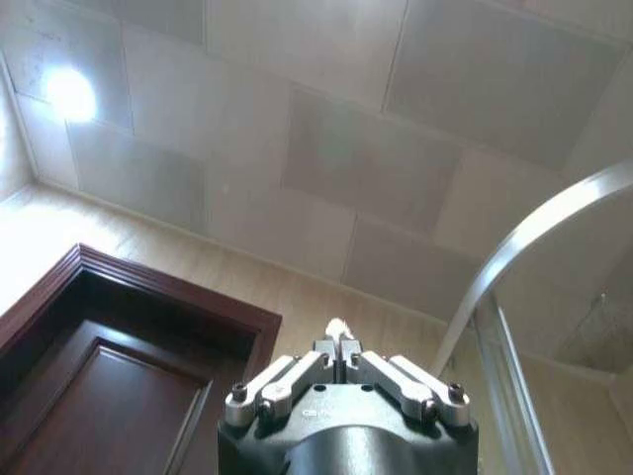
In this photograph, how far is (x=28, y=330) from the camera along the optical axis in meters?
1.041

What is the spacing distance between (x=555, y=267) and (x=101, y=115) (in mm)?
1801

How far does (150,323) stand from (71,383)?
276 millimetres

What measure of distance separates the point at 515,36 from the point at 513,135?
0.222 meters

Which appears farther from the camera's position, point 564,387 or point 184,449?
point 564,387

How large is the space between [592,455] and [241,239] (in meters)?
1.479

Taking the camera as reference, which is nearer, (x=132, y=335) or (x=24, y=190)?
(x=132, y=335)

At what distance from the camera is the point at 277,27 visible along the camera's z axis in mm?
1012

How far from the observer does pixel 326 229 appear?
51.38 inches

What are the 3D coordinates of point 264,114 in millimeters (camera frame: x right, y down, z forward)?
(-195, -347, 1146)

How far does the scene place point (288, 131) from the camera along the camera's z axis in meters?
1.157

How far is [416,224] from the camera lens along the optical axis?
121.6 centimetres

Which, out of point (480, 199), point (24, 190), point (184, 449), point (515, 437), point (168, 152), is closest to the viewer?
point (515, 437)

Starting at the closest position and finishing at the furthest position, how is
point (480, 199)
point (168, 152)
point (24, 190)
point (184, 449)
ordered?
point (184, 449) < point (480, 199) < point (168, 152) < point (24, 190)

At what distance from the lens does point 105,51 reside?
1161 mm

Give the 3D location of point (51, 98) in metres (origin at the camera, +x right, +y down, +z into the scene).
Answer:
(-1.078, -0.441, 1.294)

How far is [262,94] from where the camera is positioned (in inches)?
43.96

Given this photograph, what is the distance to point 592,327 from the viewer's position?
0.910 meters

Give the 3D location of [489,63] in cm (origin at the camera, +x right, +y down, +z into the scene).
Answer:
(50.2, -40.1, 95.0)

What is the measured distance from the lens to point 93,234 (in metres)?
1.364

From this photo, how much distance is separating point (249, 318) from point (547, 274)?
1121 mm

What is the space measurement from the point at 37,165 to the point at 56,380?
0.836 meters
